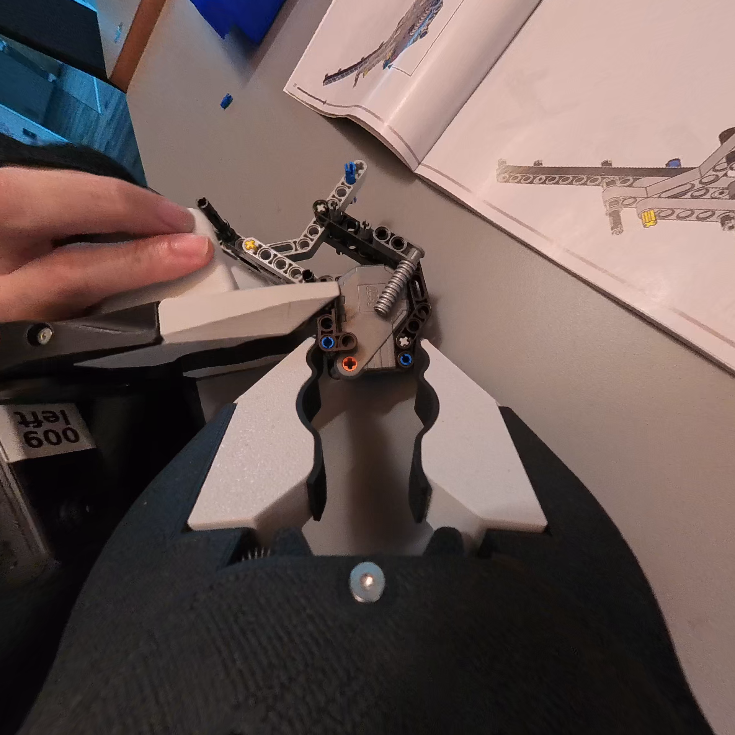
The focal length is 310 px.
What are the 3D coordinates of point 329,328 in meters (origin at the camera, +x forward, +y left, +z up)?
(0.128, 0.016, 0.016)

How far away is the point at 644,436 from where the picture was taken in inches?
4.16

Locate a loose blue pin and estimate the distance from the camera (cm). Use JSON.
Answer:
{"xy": [226, 101], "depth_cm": 31.5}

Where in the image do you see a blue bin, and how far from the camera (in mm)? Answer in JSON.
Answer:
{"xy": [246, 20], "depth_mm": 279}

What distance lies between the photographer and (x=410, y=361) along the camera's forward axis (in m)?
0.130

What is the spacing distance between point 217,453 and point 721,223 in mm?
170

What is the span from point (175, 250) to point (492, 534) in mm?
135

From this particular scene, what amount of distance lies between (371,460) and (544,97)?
0.189m

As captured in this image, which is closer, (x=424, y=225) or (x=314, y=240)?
(x=314, y=240)

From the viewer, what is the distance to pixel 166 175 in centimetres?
38.7

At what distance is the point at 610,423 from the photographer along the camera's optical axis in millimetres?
112

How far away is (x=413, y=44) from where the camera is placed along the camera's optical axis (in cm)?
15.4

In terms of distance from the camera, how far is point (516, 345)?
0.435ft

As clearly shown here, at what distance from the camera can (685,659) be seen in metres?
0.094

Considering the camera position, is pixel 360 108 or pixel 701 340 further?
pixel 360 108

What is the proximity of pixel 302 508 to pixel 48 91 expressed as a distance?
6536 mm

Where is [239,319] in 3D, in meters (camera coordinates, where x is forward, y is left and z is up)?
(0.113, 0.047, 0.018)

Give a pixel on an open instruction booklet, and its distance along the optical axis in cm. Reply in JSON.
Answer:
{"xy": [557, 119], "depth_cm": 13.4}

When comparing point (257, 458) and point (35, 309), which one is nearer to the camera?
point (257, 458)

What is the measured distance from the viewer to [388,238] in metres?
0.133

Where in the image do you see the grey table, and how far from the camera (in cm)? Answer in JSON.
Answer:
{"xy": [517, 397], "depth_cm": 13.0}
